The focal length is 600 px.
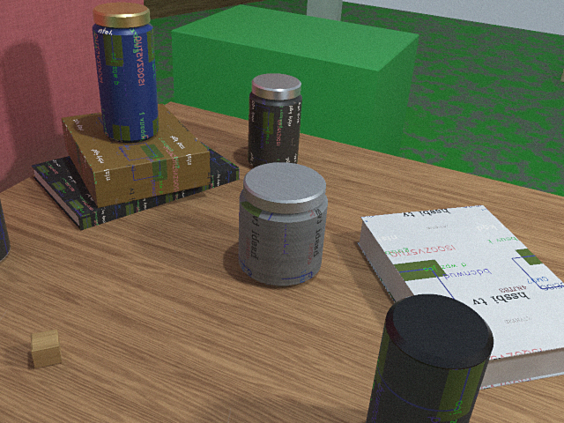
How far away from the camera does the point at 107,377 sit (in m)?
0.475

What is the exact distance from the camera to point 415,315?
373mm

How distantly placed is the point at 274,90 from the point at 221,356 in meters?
0.351

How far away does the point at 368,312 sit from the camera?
1.831ft

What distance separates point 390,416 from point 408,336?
0.061 m

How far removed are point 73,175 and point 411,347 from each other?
0.505 m

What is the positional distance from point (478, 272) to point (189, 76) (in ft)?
4.519

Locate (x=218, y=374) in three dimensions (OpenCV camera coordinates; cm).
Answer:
(-5.1, 13.2, 48.3)

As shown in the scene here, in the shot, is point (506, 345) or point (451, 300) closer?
point (451, 300)

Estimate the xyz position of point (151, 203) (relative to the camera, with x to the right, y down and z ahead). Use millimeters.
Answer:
(-152, -10, 692)

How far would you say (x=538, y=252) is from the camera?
2.160 feet

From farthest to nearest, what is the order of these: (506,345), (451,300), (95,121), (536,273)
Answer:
(95,121)
(536,273)
(506,345)
(451,300)

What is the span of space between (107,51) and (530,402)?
0.527m

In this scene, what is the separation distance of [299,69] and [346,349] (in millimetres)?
1205

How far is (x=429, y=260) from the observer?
57.6cm

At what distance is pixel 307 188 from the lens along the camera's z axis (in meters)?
0.553

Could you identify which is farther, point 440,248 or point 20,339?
point 440,248

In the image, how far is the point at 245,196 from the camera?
0.556m

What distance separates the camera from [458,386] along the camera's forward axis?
35.0 cm

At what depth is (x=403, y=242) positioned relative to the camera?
59.9cm

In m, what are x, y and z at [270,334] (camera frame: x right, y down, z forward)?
(-0.010, 0.108, 0.526)

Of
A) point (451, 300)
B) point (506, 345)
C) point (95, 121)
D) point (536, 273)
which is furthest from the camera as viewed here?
point (95, 121)
